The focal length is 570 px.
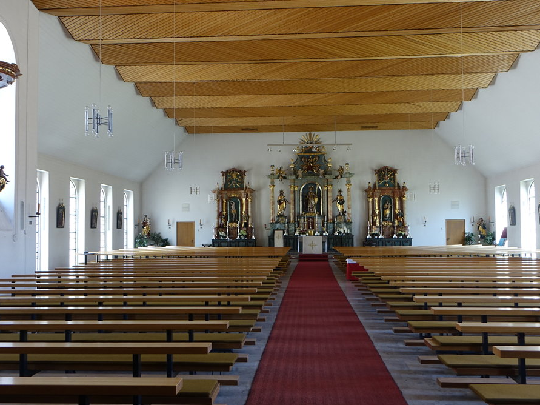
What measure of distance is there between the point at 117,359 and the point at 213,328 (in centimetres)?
80

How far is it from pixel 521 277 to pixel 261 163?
16.7m

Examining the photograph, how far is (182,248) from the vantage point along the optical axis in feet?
56.4

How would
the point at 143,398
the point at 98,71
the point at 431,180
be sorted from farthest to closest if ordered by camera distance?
the point at 431,180 > the point at 98,71 > the point at 143,398

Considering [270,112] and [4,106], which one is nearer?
[4,106]

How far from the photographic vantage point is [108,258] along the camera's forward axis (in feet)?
57.7

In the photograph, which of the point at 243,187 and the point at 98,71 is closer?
the point at 98,71

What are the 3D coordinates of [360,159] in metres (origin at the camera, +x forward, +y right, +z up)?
(23.29, 3.70, 1.78)

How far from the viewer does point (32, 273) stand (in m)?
9.56

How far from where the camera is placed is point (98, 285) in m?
6.62

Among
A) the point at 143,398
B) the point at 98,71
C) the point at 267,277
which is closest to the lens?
the point at 143,398

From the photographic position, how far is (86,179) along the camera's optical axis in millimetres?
16992

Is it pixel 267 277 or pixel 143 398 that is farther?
pixel 267 277

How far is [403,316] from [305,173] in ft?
57.1

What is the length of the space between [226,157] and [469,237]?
10183mm

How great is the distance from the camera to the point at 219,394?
4.13 m

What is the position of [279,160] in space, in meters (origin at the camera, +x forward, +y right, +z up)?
(23.56, 0.40, 1.75)

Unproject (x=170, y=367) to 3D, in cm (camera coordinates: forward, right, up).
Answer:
(324, -57, -95)

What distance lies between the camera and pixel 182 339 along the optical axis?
448 cm

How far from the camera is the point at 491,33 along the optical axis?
12797 mm

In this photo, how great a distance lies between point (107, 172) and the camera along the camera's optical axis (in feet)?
62.6

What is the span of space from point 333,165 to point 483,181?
6.00 m

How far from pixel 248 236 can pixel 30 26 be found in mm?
13684
